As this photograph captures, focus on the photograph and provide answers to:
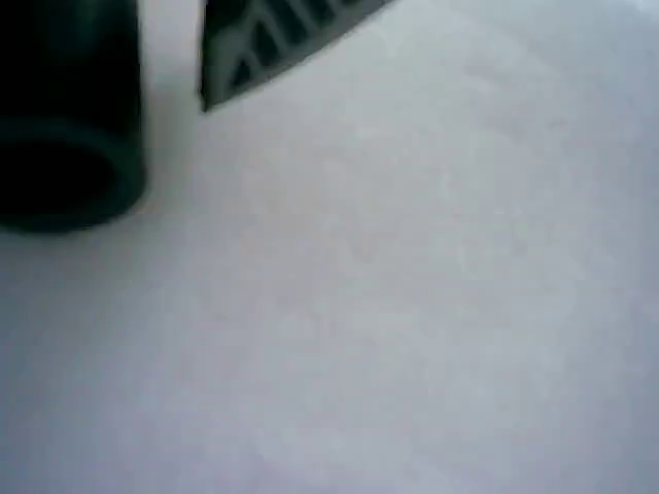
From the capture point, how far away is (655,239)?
13.5 cm

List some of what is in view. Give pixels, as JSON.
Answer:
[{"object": "black sleeve", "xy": [62, 134]}]

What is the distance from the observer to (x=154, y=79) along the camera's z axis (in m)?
0.122

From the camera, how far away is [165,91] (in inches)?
4.87
